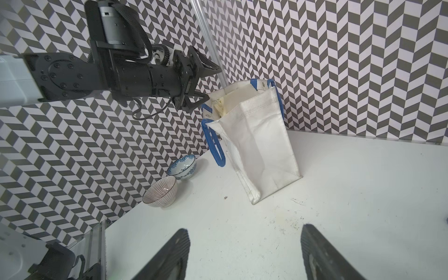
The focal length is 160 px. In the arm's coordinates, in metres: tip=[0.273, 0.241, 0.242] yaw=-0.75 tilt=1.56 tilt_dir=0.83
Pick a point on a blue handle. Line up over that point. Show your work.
Blue handle: pixel (214, 145)
Where the gripper would land: below the picture
Gap right in the picture ≈ -0.078 m
Gap up in the picture ≈ 0.281 m
Picture right, in the arm's axes = (cos(yaw), sin(yaw)) = (cos(-0.75), sin(-0.75)) = (0.732, -0.682)
Picture up, in the arm's axes = (-sin(yaw), cos(yaw)) = (0.682, 0.732)
Move = gap right × picture right + gap up × picture up = -0.078 × (0.732, -0.682) + 0.281 × (0.682, 0.732) = (0.135, 0.259) m
Target = tip + move = (0.273, 0.241) + (0.135, 0.259) = (0.408, 0.500) m
Length of the move = √(0.135² + 0.259²) = 0.292 m
Already lined up (within 0.02 m)? 0.292 ≥ 0.02, so no
